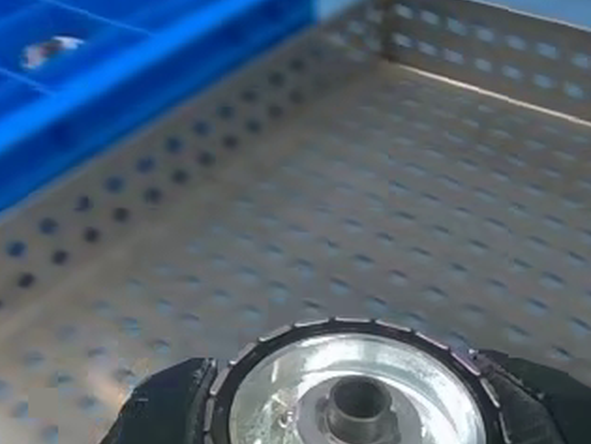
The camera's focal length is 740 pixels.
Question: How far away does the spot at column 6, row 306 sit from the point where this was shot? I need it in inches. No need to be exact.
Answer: About 11 in.

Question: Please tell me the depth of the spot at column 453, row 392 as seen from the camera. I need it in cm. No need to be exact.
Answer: About 9 cm.

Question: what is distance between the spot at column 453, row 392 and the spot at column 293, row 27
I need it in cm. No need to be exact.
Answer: About 32 cm.

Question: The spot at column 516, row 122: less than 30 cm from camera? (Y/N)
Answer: N.

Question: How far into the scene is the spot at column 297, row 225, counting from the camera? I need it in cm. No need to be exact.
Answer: About 32 cm.

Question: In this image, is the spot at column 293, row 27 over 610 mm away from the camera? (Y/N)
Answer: N.

